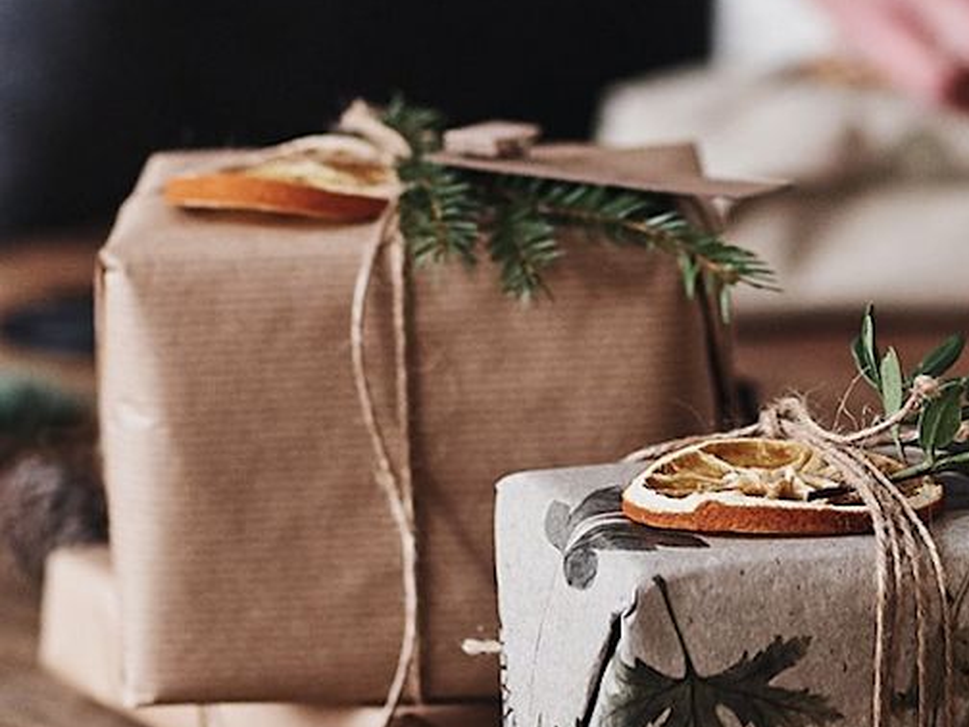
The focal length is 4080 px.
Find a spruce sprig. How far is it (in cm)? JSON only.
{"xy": [546, 216], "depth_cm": 95.2}
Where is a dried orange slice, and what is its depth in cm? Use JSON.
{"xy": [758, 489], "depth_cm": 83.4}
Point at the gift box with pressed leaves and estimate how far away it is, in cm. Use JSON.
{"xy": [883, 704], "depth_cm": 81.9}
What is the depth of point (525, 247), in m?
0.94
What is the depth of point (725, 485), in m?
0.84
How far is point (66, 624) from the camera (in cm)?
107.1
